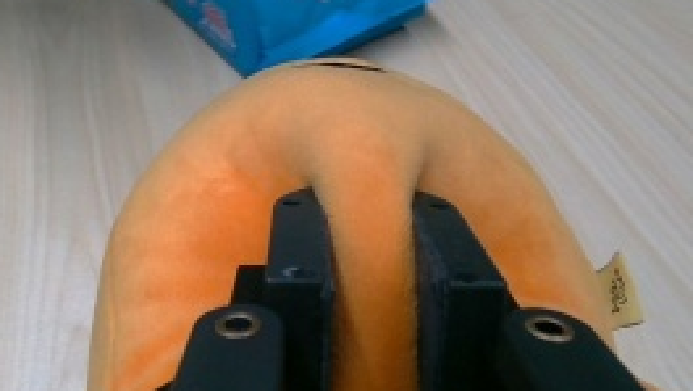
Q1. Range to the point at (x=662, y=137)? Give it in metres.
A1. 0.282

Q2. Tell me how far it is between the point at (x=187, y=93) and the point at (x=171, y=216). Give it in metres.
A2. 0.193

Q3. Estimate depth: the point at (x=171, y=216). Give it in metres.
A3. 0.103

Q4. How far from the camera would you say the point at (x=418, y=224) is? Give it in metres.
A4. 0.089

